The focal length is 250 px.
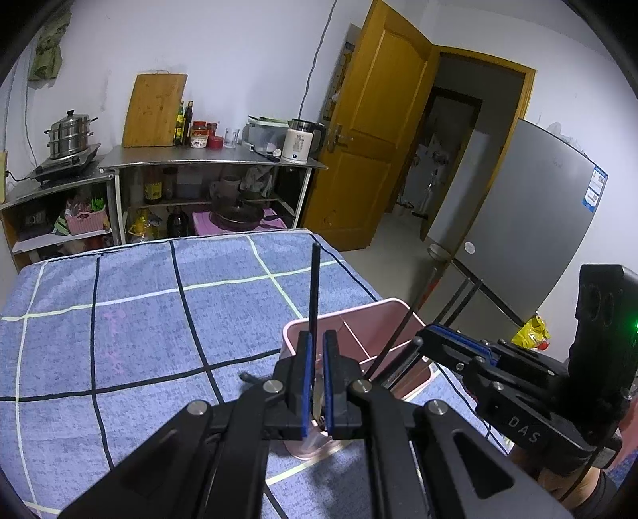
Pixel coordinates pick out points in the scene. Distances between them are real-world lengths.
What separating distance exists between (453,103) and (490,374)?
3566 millimetres

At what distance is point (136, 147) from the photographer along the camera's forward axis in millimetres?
932

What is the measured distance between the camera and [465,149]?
217.4 centimetres

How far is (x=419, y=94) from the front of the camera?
1.348m

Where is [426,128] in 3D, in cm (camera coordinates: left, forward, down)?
(-158.9, 280.6, -209.1)

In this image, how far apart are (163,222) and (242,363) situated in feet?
4.589

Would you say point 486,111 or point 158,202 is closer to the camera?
point 158,202

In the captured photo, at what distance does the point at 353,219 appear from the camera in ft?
6.131

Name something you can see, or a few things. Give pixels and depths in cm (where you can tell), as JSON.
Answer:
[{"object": "open yellow door", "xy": [367, 139], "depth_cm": 142.6}, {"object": "black chopstick", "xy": [314, 288]}, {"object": "pink divided basket", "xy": [351, 315], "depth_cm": 23.5}, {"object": "grey fridge", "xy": [538, 239]}, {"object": "blue checked tablecloth", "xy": [139, 319], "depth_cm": 28.8}]

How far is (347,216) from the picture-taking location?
1.811 metres

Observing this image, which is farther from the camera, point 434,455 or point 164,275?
point 164,275

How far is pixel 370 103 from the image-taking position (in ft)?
4.064

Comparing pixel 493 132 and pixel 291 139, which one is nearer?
pixel 291 139

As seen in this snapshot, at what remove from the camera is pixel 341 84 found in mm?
1151

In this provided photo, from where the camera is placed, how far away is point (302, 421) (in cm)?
6.7

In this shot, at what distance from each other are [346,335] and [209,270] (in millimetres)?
290

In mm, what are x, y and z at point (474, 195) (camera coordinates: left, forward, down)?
(-1791, 2240, -883)

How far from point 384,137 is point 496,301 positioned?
1284 mm
